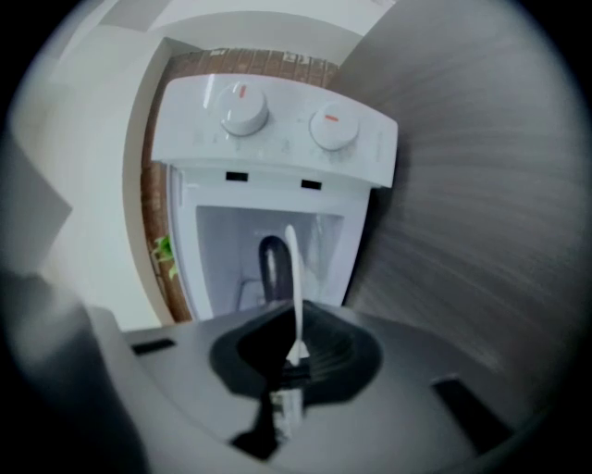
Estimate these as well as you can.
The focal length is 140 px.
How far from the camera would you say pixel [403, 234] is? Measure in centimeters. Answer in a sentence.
Pixel [403, 234] is at a depth of 13.7 cm.
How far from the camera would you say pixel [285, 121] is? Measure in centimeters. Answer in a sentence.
Pixel [285, 121] is at a depth of 9.3 cm.
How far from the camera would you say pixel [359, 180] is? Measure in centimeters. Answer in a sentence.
Pixel [359, 180] is at a depth of 13.6 cm.
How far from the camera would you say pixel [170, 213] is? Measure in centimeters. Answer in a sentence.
Pixel [170, 213] is at a depth of 11.4 cm.
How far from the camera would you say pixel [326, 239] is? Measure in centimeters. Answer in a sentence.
Pixel [326, 239] is at a depth of 21.5 cm.
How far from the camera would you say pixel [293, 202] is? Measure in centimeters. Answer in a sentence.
Pixel [293, 202] is at a depth of 15.0 cm.
